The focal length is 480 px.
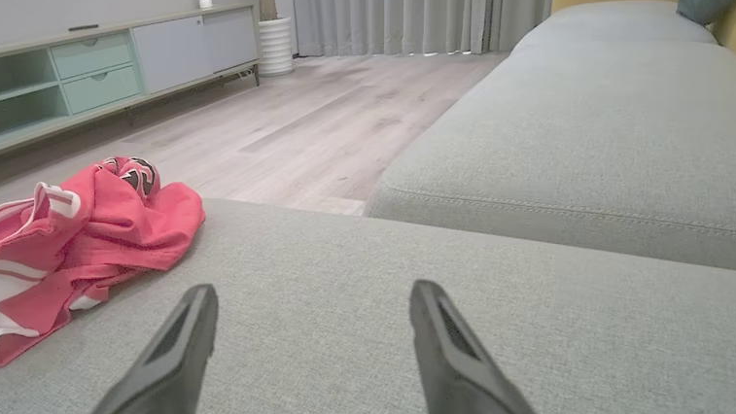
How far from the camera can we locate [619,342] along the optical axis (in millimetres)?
291

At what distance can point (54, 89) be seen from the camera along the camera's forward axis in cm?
202.9

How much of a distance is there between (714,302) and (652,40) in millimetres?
1276

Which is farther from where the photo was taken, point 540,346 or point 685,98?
point 685,98

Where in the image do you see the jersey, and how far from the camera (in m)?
[93, 239], 0.372 m

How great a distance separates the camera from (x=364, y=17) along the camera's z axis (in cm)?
397.7

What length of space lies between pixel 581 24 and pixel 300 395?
1830mm

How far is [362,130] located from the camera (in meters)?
2.11

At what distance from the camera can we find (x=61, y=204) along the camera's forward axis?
1.052 feet

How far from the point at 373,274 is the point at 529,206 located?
28.5cm

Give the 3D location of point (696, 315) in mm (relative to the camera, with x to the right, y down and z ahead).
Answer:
(207, 69, 320)

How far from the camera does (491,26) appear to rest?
3.65m

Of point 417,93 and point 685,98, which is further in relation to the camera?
point 417,93

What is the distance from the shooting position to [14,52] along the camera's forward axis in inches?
72.41

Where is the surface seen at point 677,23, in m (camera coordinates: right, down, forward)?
(0.951, -0.563, 1.651)

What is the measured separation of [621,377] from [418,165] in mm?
454

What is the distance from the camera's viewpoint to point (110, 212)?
389mm

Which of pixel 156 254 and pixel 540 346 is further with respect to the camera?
pixel 156 254
